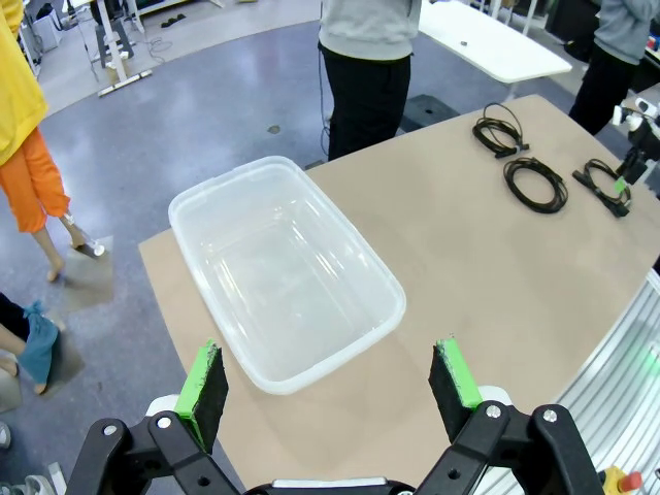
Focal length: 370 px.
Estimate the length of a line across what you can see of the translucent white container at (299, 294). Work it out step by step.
Physical span ≈ 21.4 cm
Edges: (210, 311), (349, 222)
Span in pixels = √((349 − 210)² + (311 − 222)²) = 165 px
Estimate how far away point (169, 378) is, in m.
1.345
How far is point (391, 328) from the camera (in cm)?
42.3
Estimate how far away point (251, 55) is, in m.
2.750
